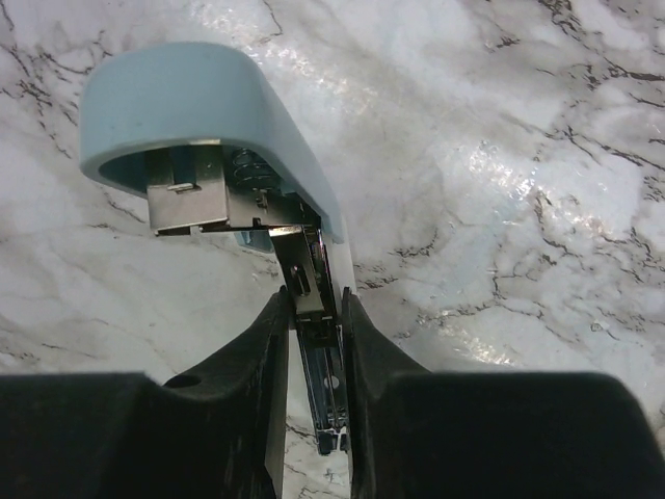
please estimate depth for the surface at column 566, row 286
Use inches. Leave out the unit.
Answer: 6.6
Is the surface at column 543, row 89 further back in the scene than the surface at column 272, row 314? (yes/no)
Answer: yes
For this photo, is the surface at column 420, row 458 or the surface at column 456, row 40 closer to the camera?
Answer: surface at column 420, row 458
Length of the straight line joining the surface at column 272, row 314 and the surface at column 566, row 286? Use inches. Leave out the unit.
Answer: 4.8
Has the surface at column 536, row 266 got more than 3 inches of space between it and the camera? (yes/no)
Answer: yes
